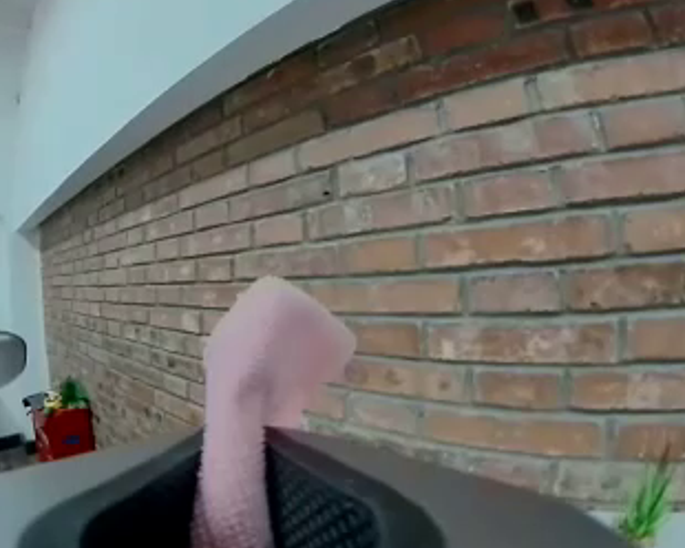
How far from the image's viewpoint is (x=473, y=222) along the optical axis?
1.412ft

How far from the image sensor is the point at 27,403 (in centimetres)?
103.3

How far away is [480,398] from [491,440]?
59mm

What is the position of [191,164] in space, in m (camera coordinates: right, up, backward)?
(-0.338, 0.256, -0.688)

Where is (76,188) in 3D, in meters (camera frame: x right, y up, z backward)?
(-0.945, 0.315, -0.928)

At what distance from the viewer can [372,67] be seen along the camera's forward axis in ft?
1.558

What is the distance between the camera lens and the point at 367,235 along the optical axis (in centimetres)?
50.2

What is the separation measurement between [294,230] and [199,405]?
0.476 m

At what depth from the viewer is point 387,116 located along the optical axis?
18.59 inches

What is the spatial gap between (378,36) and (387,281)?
0.374 metres

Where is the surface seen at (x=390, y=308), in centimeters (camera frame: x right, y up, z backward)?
(6.7, -4.8, -48.6)

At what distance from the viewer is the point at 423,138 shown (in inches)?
17.81

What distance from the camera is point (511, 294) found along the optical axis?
0.413 meters

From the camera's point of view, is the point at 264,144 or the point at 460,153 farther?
the point at 264,144

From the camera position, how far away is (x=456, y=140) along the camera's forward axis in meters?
0.432

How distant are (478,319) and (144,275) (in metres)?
0.806

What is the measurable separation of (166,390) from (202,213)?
1.579 feet

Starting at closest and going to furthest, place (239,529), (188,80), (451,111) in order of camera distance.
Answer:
(239,529), (451,111), (188,80)

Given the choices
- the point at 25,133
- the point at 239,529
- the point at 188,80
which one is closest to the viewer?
the point at 239,529

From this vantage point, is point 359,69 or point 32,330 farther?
point 32,330

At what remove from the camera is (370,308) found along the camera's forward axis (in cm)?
50.0

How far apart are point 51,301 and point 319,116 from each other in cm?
175.8

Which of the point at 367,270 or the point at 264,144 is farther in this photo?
the point at 264,144
